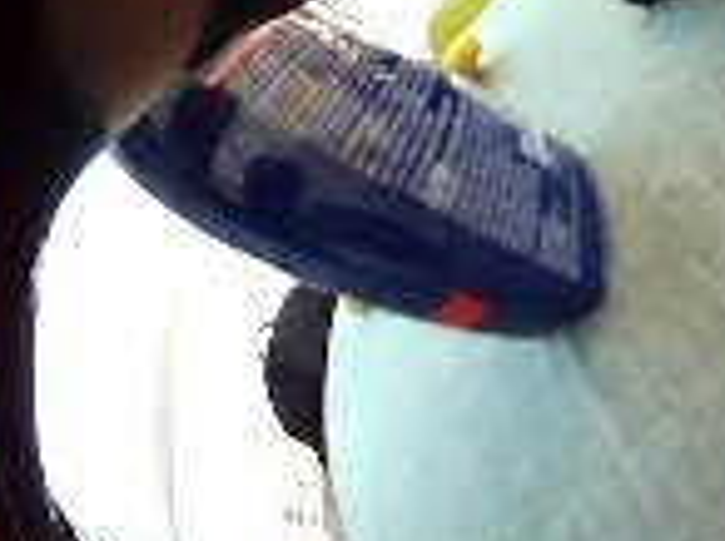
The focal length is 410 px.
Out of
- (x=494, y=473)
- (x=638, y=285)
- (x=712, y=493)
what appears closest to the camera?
(x=712, y=493)

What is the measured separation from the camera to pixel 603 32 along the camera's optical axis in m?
0.157

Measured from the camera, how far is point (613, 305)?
89mm

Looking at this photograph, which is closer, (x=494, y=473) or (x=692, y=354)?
(x=692, y=354)

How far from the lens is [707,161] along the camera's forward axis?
0.069 meters

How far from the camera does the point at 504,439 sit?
121mm

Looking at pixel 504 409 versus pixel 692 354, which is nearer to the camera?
pixel 692 354

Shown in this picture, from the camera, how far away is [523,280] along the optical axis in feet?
0.305

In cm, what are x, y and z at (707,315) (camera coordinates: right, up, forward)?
(6.5, -1.0, 5.9)

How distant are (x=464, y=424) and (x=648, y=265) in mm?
100

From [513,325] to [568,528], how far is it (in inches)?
2.18

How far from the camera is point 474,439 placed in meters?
0.142

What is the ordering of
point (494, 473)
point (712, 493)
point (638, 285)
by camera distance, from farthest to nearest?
point (494, 473)
point (638, 285)
point (712, 493)

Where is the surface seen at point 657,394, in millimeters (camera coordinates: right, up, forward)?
(58, -28, 66)

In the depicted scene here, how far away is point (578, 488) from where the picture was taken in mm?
82

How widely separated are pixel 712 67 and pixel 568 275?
0.078 meters

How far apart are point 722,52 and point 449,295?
0.106 m

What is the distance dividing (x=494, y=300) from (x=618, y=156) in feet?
0.218

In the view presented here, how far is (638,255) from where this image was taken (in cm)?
8.5

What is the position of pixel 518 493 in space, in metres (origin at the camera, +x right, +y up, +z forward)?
(0.038, -0.067, 0.106)

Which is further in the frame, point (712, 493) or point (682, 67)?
point (682, 67)

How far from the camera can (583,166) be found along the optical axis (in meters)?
0.116

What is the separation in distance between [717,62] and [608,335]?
0.088 metres
